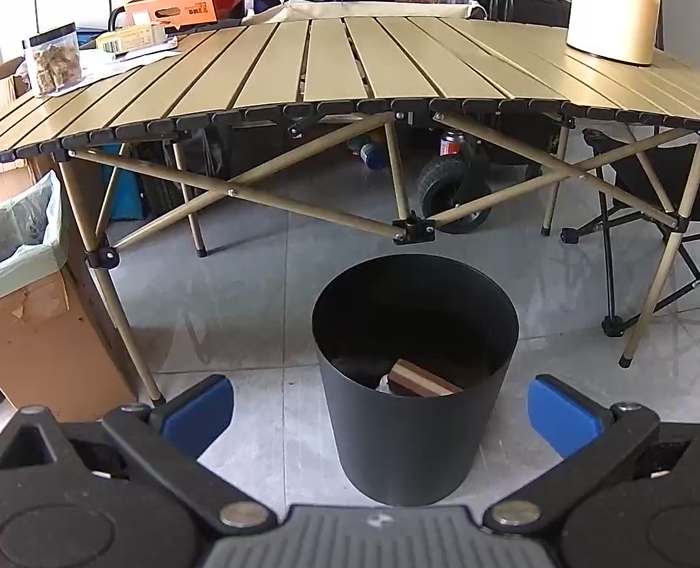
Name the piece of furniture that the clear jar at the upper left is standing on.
the slatted table
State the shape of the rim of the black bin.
round
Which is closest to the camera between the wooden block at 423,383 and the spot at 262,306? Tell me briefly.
The wooden block at 423,383, it seems.
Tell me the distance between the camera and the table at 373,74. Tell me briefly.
Looks like 16.6 in.
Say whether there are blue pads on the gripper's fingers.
yes
